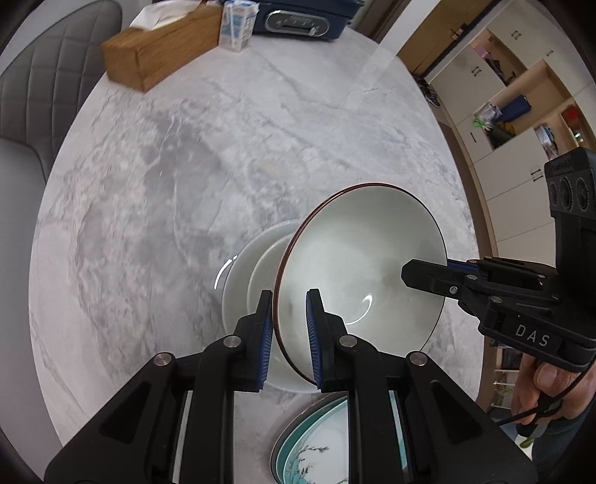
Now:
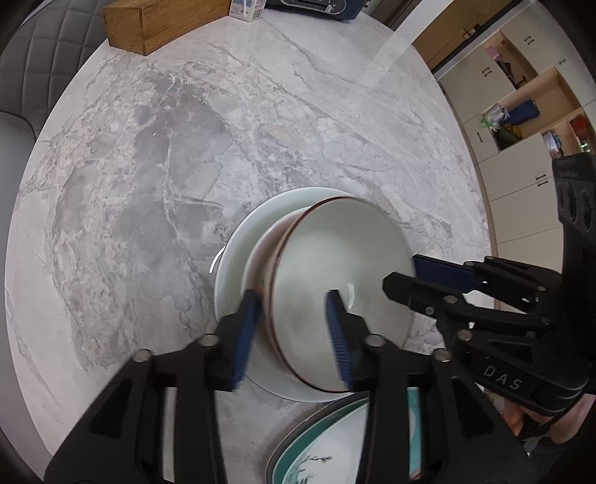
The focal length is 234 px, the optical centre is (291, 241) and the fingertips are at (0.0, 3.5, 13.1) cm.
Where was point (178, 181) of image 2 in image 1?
[186, 216]
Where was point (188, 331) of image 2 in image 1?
[201, 340]
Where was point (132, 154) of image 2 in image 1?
[142, 192]
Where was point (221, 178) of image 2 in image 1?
[221, 211]
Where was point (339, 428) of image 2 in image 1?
[333, 420]
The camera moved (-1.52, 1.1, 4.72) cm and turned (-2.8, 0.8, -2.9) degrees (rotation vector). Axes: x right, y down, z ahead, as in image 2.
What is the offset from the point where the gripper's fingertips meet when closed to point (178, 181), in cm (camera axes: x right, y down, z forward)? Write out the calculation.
Same point in image 1: (186, 216)
Lens distortion: too large to triangulate
Estimated depth: about 22.1 cm
Right of the camera: about -11.9 cm
Down from the camera: about -6.3 cm
Offset = (right, down, depth) - fingertips = (-11.9, -6.3, 22.1) - (0.0, 3.5, 13.1) = (-11.9, -9.8, 9.0) cm
Would the fingertips close on that exact spot? no
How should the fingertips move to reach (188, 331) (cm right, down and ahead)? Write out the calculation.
Same point in image 1: (201, 340)
Lens distortion: too large to triangulate
Estimated depth: about 19.4 cm
Right of the camera: about -9.8 cm
Down from the camera: about 8.6 cm
Offset = (right, down, depth) - fingertips = (-9.8, 8.6, 19.4) - (0.0, 3.5, 13.1) = (-9.8, 5.1, 6.3) cm
Would the fingertips close on that exact spot? no
